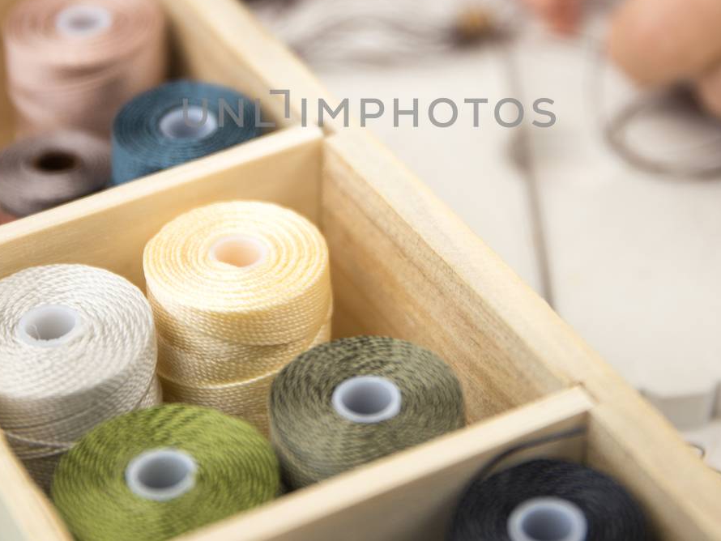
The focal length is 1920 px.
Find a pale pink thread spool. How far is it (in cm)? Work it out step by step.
Position in the image: (81, 54)
Endpoints: (11, 100), (158, 3)
Apparent size = √((158 − 11)² + (100 − 3)²) = 176 px
Physical size ≈ 3.2 cm
Distance from the camera = focal length × physical size / apparent size = 1920 × 3.2 / 176 = 34.9 cm
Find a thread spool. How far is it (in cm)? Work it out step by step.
Position in the image: (236, 300)
Endpoints: (211, 406), (262, 202)
Apparent size = √((262 − 211)² + (406 − 202)²) = 210 px
Physical size ≈ 3.3 cm
Distance from the camera = focal length × physical size / apparent size = 1920 × 3.3 / 210 = 30.2 cm
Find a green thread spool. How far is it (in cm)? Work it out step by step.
Position in the image: (360, 404)
Endpoints: (272, 430), (456, 378)
Apparent size = √((456 − 272)² + (430 − 378)²) = 191 px
Physical size ≈ 2.8 cm
Distance from the camera = focal length × physical size / apparent size = 1920 × 2.8 / 191 = 28.1 cm
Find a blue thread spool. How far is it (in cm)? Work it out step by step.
Position in the image: (178, 126)
Endpoints: (113, 147), (256, 104)
Apparent size = √((256 − 113)² + (147 − 104)²) = 149 px
Physical size ≈ 2.6 cm
Distance from the camera = focal length × physical size / apparent size = 1920 × 2.6 / 149 = 33.5 cm
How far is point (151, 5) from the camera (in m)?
0.361
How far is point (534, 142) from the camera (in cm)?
39.4
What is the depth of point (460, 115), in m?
0.398
